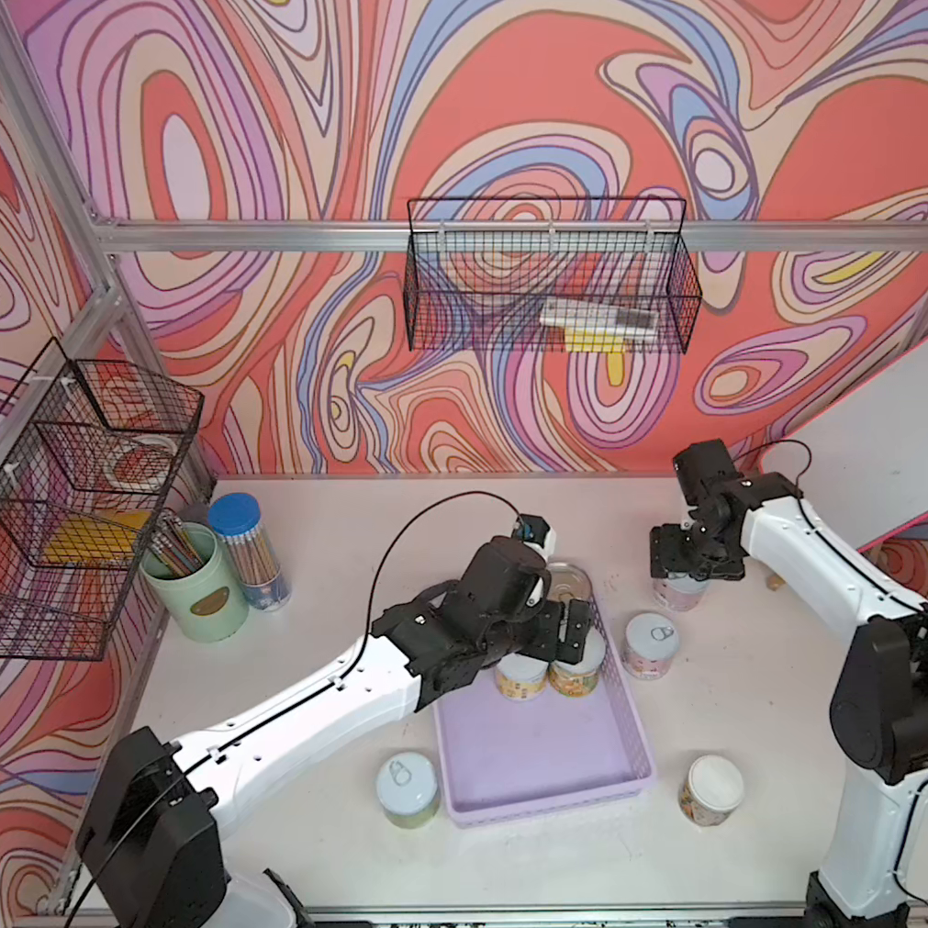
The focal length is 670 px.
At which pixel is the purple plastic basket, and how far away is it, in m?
(501, 757), 0.903 m
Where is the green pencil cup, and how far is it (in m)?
(190, 575), 0.915 m
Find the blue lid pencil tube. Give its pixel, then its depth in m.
(236, 518), 0.907 m
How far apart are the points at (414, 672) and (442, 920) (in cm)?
42.3
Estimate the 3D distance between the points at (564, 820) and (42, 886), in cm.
65.2
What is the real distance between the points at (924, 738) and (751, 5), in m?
0.785
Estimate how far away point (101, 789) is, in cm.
44.7
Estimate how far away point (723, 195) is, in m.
0.898
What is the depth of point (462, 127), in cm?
83.4
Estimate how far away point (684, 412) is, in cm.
116.0
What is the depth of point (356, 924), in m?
0.768
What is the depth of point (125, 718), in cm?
98.4
